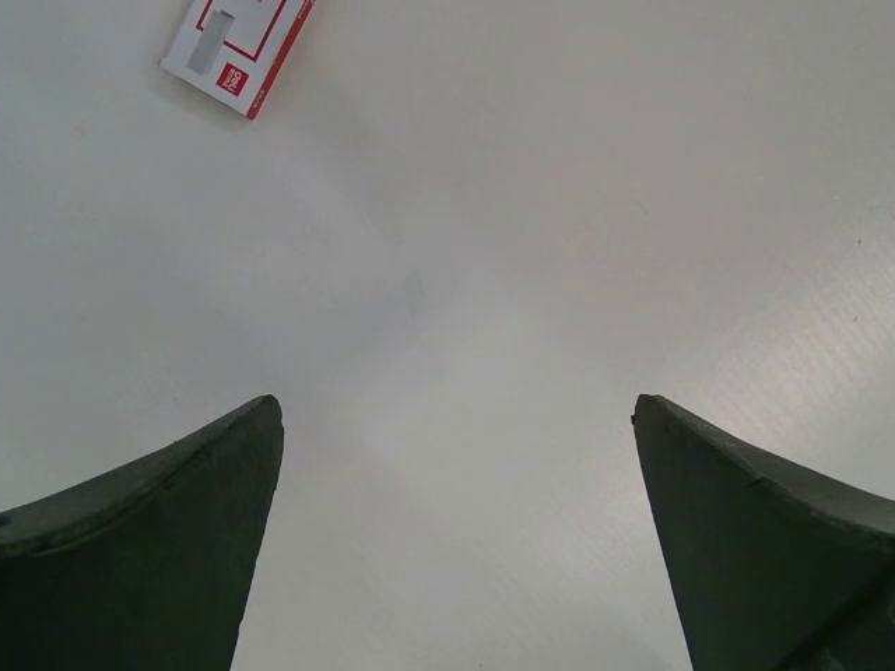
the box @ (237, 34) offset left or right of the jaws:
9 cm left
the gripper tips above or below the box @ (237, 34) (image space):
below
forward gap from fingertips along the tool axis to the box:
16 cm
